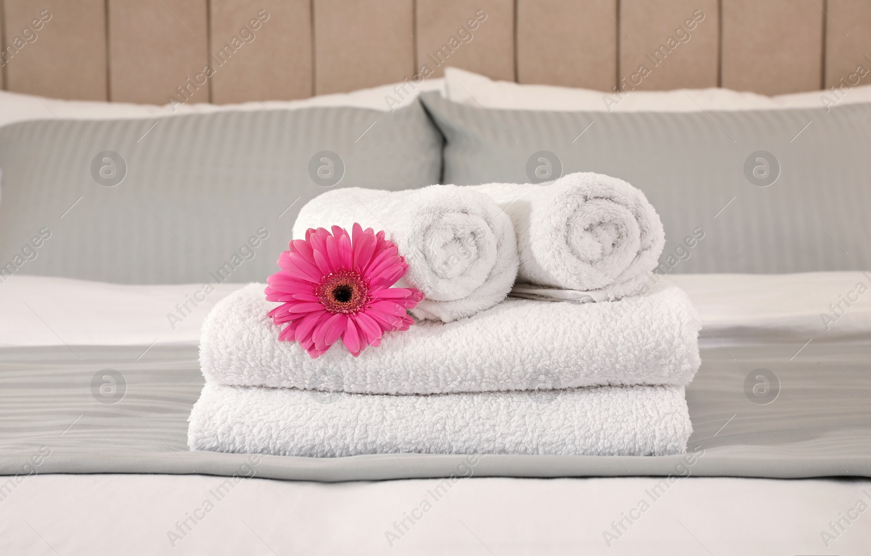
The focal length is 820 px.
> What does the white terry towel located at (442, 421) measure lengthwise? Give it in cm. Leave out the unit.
34.2
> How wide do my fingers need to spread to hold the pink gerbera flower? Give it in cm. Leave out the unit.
10.5
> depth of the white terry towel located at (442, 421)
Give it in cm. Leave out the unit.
56.3
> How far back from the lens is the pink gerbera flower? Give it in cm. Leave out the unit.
57.8
